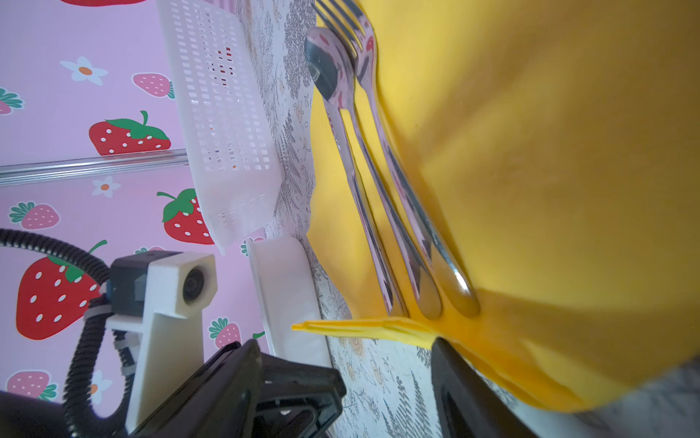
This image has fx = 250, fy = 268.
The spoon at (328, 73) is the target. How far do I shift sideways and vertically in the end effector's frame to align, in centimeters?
0.8 centimeters to the left / 9.1 centimeters up
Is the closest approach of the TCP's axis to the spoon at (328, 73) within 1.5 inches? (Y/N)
N
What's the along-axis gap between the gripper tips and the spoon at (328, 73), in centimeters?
9.8 centimeters
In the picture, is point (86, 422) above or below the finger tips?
below
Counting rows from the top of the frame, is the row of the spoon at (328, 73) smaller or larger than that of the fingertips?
smaller
